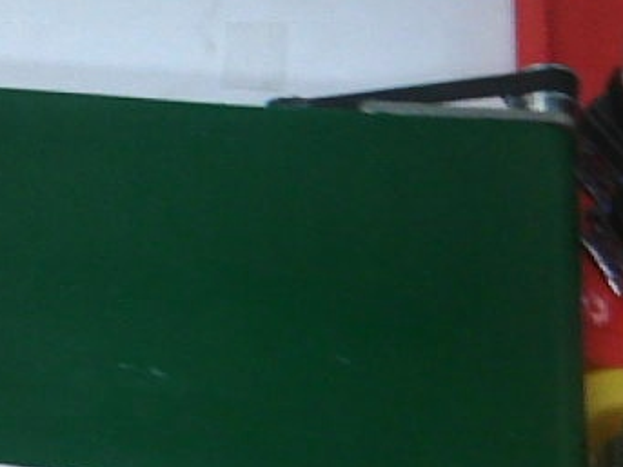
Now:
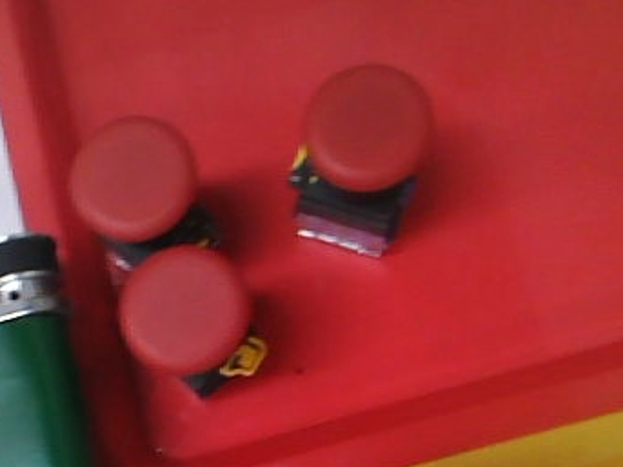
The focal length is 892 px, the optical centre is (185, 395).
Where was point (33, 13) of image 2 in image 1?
out of view
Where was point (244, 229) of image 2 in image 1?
out of view
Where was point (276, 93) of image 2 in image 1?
out of view
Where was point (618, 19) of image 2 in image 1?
out of view
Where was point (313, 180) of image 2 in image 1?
out of view
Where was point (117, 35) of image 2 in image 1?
[606, 9]
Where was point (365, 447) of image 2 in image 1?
out of view
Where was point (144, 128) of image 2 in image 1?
out of view
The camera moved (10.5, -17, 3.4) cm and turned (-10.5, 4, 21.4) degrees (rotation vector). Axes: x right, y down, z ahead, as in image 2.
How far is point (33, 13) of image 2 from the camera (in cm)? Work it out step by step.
Same point in image 1: out of view, so can't triangulate
Depth ≈ 35.2 cm
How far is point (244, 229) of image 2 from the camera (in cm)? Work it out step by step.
Same point in image 1: out of view, so can't triangulate
Depth ≈ 34.1 cm
